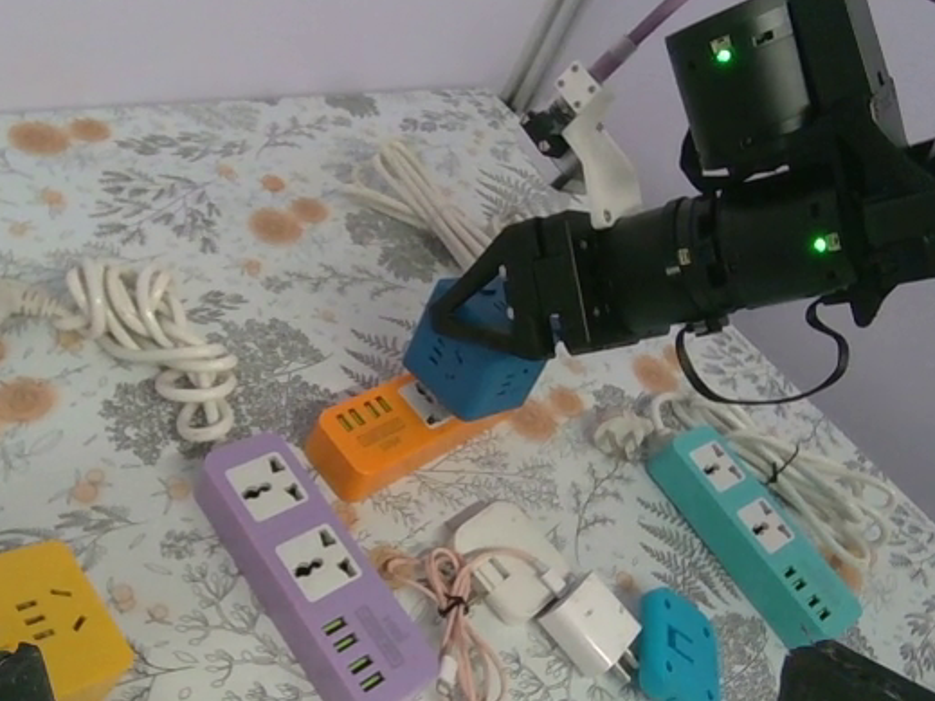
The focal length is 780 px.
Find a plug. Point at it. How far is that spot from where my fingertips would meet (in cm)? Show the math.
Where the fingertips would meet: pixel (411, 688), depth ≈ 9.5 cm
Plug: pixel (586, 620), depth ≈ 42.6 cm
Forward = object depth − fingertip depth = 42.6 − 9.5 = 33.1 cm
Right of the fingertips ≈ 10.2 cm
Down from the fingertips ≈ 8.3 cm
Total distance = √(forward² + right² + down²) = √(33.1² + 10.2² + 8.3²) = 35.6 cm
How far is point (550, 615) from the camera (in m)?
0.432
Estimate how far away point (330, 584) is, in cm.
38.7
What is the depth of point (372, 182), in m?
0.662
